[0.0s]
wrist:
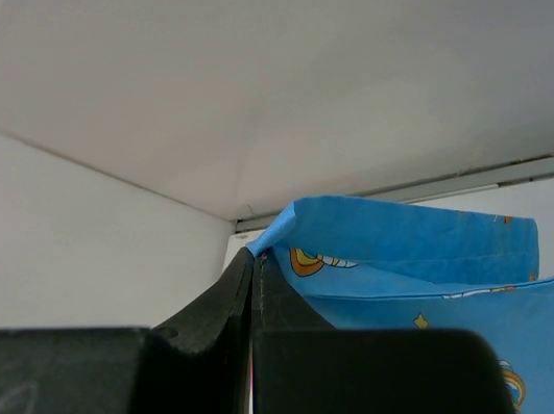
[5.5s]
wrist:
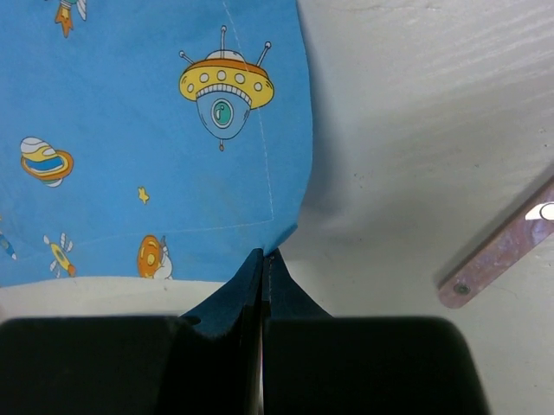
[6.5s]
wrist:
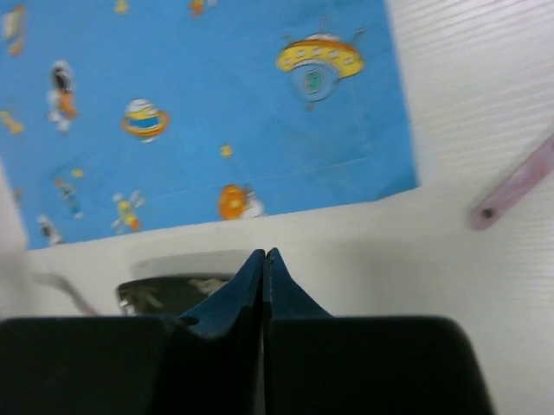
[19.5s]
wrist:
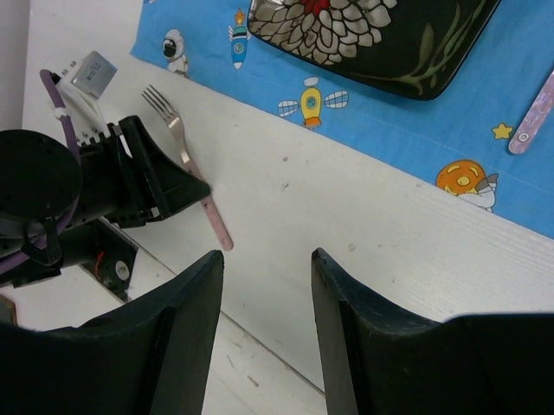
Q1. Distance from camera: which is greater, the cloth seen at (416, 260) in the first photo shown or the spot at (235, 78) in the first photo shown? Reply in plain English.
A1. The spot at (235, 78) in the first photo shown is deeper.

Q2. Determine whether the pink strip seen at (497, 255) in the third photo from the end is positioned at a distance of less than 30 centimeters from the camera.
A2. Yes.

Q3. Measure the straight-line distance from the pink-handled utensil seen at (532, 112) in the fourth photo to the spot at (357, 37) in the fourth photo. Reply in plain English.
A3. 14.2 centimeters or so.

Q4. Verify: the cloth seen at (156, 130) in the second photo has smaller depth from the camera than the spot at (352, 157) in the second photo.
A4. No.

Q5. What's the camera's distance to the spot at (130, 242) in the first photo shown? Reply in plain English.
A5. The spot at (130, 242) in the first photo shown sits about 83.4 centimeters away.

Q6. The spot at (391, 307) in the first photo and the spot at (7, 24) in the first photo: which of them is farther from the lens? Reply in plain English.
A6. It would be the spot at (7, 24) in the first photo.

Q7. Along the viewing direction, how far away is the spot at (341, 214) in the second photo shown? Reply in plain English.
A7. That's 16.3 centimeters.

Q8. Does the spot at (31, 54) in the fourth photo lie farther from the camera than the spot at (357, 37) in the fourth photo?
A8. Yes.

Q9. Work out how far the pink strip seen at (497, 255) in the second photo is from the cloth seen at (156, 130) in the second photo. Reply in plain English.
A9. My estimate is 17.8 centimeters.

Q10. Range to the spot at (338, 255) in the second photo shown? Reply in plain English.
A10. 17.4 centimeters.

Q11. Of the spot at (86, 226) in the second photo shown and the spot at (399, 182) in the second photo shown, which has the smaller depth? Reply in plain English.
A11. The nearer one is the spot at (399, 182) in the second photo shown.

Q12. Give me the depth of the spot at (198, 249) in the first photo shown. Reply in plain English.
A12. Roughly 93.2 centimeters from the viewpoint.

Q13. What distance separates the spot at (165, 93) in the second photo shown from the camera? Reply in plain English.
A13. About 17.7 centimeters.

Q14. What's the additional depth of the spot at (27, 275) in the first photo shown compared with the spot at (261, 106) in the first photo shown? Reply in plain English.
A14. Depth difference is 17.9 centimeters.

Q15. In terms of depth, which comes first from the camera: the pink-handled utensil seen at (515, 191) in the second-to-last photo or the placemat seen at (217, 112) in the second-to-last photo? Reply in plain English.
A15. the pink-handled utensil

